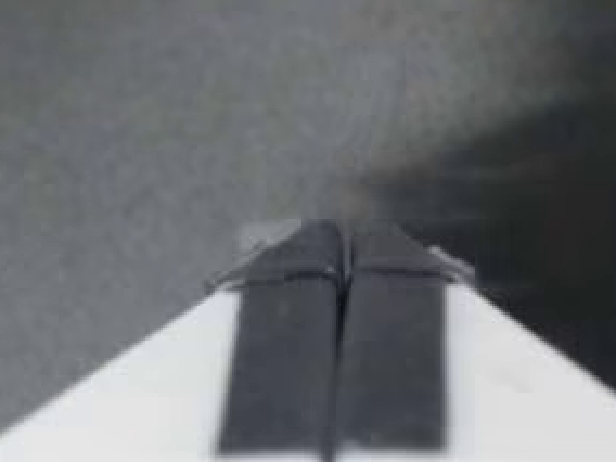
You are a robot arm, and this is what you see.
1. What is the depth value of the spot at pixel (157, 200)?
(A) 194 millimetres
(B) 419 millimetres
(B) 419 millimetres
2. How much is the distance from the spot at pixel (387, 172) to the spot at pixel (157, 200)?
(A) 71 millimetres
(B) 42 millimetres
(A) 71 millimetres
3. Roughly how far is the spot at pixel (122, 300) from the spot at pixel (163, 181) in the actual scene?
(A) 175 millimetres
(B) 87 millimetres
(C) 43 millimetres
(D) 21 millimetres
(C) 43 millimetres
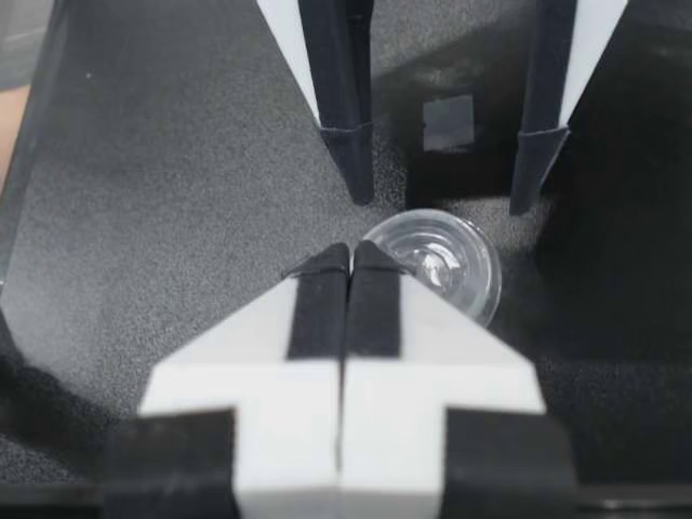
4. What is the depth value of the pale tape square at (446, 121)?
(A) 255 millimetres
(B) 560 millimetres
(A) 255 millimetres
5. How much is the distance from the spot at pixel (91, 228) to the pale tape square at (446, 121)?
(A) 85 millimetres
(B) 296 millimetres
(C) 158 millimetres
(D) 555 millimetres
(C) 158 millimetres
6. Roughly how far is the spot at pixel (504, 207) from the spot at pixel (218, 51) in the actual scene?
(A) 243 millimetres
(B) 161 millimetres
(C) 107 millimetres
(B) 161 millimetres
